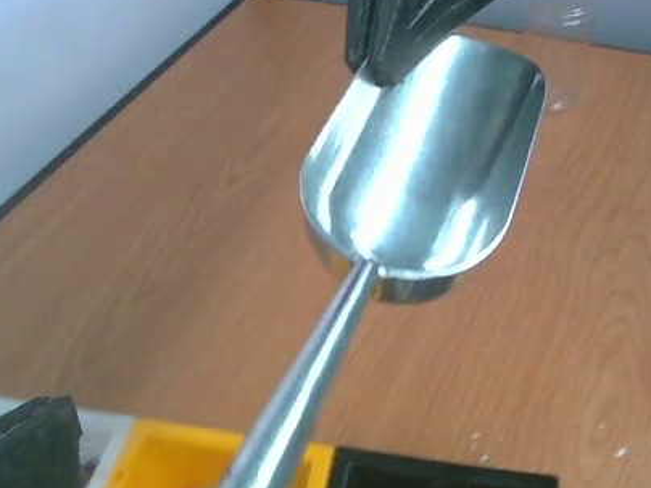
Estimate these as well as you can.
Operator: To slide the yellow bin near (168,459) toward the centre of the photo, which side of it should you push on, right or left?
(a) left (b) right
Robot: (a)
Operator: Measuring sideways from the yellow bin near (168,459), which edge of the frame, right or left, could a ruler reach in the shortest distance?
(a) right (b) left
Robot: (b)
